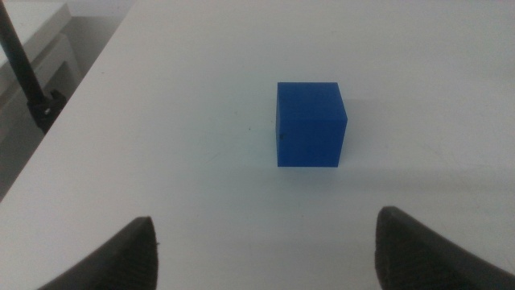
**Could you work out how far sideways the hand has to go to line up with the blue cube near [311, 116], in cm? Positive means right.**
3.4

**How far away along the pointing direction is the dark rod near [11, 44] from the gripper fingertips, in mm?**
322

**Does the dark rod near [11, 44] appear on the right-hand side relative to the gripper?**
Nope.

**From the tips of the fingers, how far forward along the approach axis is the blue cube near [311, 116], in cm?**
14.7

